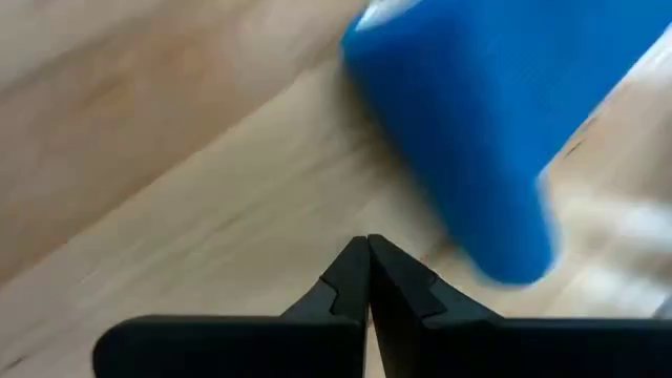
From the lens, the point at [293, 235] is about 10.3 centimeters away.
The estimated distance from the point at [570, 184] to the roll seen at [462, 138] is 10.9 centimeters.
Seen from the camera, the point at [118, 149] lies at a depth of 7.6 centimeters.
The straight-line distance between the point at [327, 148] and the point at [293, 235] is 2.8 centimeters.
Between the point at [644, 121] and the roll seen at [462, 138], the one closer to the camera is the roll seen at [462, 138].
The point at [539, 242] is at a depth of 12.1 centimeters.
